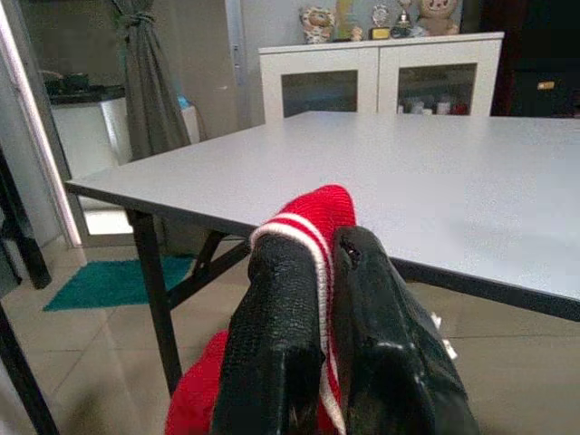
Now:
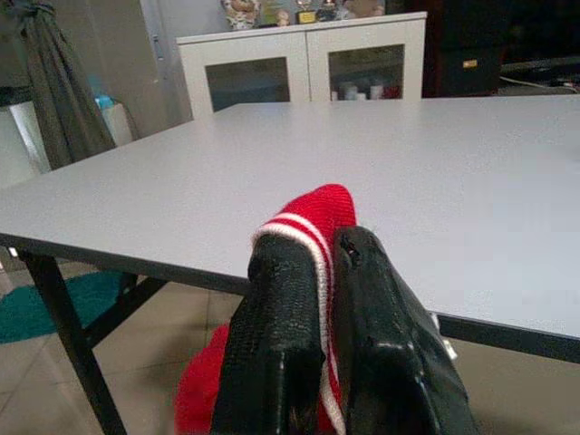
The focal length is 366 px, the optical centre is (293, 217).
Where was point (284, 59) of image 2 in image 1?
[355, 72]
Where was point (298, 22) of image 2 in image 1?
[371, 37]
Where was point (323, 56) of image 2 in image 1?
[394, 71]
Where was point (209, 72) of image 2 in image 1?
[284, 80]
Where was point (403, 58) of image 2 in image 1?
[475, 77]
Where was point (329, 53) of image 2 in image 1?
[400, 69]
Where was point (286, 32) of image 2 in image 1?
[359, 47]
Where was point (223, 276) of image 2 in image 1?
hidden
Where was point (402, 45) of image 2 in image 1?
[475, 64]
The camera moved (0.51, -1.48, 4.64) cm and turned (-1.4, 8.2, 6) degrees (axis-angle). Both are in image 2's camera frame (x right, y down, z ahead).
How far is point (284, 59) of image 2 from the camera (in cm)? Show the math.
Match in image 1: (355, 72)
Lens distortion: small
With the camera's turn undone = (355, 72) rotated by (1.4, -8.2, -6) degrees = (287, 60)
Shift in x = 287 - 284 = 3 px, too small to triangulate
Depth ≈ 116.6 cm
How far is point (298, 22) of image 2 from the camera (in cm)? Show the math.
Match in image 1: (371, 37)
Lens distortion: small
With the camera's turn undone = (371, 37) rotated by (1.4, -8.2, -6) degrees = (299, 24)
Shift in y = 24 - 22 = 2 px, too small to triangulate
Depth ≈ 139.2 cm
